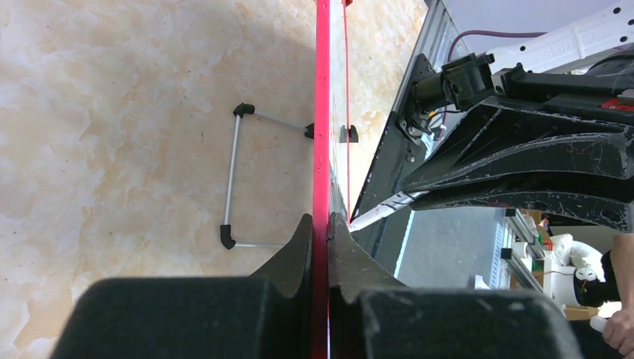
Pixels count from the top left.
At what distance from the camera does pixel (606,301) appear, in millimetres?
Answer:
I'd say 909 mm.
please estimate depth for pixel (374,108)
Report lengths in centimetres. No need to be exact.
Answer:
It's 53 cm away.
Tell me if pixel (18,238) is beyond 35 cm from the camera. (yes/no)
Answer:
no
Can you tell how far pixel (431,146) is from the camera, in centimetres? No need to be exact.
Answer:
Somewhere near 64 cm.
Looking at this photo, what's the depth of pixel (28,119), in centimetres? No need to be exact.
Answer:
That's 24 cm.
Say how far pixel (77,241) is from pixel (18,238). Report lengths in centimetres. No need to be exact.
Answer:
I'd say 3 cm.
